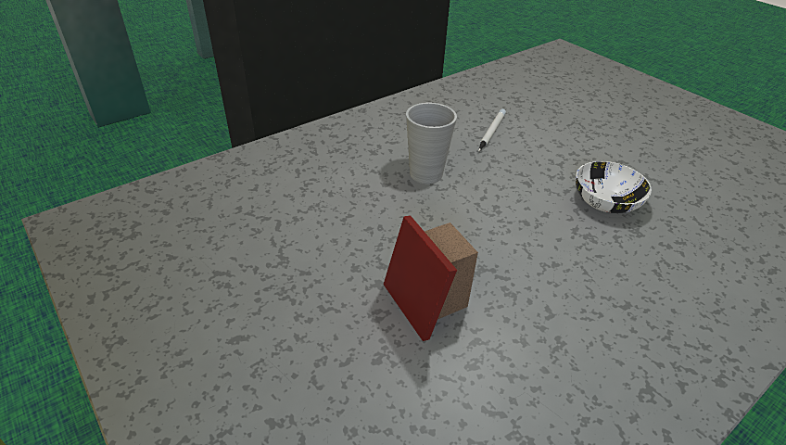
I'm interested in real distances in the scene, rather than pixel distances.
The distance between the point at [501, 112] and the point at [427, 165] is 25 centimeters.
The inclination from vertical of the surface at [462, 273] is 0 deg.
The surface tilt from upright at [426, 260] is 13 deg.
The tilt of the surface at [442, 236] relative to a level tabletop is 0 deg.
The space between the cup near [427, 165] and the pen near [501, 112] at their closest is 8 centimeters.
